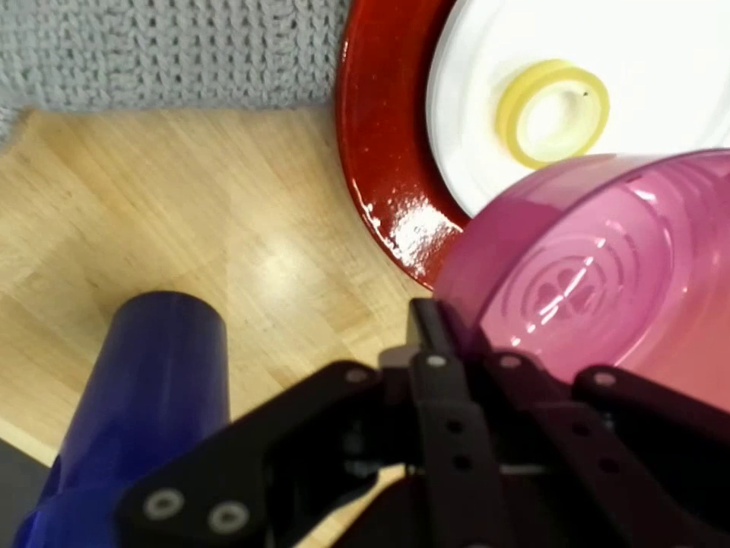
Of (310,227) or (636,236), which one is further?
(310,227)

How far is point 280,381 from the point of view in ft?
1.202

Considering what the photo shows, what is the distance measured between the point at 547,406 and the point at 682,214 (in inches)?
4.48

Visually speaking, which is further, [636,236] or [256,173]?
[256,173]

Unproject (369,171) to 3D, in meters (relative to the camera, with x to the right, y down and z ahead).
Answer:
(0.002, -0.046, 0.254)

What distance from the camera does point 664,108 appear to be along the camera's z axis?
0.897 ft

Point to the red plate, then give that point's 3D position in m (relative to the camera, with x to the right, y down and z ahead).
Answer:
[382, 113], at (0.008, -0.069, 0.241)

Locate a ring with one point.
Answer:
(514, 106)

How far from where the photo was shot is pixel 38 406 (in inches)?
13.63

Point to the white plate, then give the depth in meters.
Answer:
[674,68], 0.262 meters

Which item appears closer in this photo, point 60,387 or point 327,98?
point 327,98

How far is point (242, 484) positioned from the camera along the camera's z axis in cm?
8.7

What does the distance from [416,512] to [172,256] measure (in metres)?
0.242

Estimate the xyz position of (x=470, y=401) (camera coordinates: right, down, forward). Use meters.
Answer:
(0.020, 0.025, 0.109)

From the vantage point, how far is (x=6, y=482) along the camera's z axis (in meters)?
1.967

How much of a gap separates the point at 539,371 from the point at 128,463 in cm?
16.5

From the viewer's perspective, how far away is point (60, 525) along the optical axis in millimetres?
194

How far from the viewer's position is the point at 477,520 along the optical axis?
7.4 cm

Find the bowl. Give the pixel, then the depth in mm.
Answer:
(585,282), 197 mm

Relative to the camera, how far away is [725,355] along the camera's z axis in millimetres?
200

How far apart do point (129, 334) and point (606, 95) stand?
254 mm
